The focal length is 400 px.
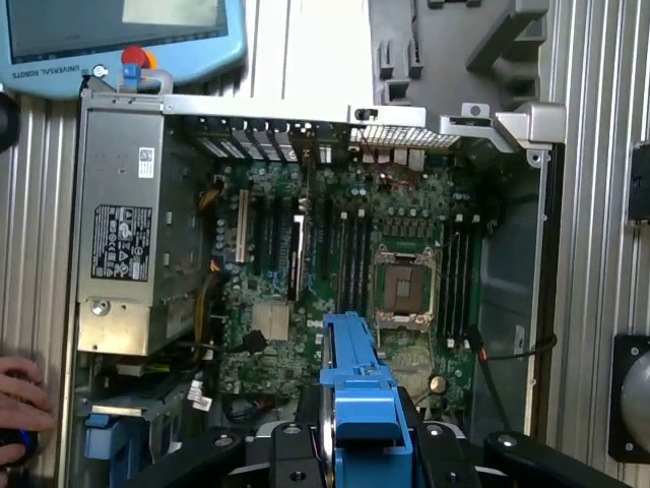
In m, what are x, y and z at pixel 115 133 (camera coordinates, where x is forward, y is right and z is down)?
(0.341, -0.180, -0.099)

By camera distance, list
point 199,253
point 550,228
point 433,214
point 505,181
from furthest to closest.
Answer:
1. point 433,214
2. point 199,253
3. point 505,181
4. point 550,228

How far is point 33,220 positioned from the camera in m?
0.519

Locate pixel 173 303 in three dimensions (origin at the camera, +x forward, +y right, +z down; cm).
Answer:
(39.2, -14.9, 5.4)

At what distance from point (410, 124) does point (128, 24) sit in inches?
14.68

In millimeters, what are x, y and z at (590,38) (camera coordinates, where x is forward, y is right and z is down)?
(501, 337, -267)

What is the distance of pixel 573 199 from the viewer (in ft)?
1.644

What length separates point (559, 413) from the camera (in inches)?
19.85

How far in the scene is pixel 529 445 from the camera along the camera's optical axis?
9.4 centimetres

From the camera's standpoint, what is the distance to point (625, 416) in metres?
0.491

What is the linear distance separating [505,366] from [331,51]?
0.420m

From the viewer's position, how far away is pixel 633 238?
0.499 metres

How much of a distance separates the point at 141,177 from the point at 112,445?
24.1cm

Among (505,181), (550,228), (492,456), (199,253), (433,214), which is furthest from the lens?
(433,214)

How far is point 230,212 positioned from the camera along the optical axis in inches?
19.08

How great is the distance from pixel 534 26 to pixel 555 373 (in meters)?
0.425

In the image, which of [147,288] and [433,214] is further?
[433,214]

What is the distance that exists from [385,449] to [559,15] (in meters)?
0.604

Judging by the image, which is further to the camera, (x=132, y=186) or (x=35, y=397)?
(x=35, y=397)

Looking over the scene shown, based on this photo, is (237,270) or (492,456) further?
(237,270)

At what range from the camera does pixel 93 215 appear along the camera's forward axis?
34.2 cm

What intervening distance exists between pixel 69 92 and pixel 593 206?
2.154ft

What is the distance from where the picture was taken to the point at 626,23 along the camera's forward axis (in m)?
0.501
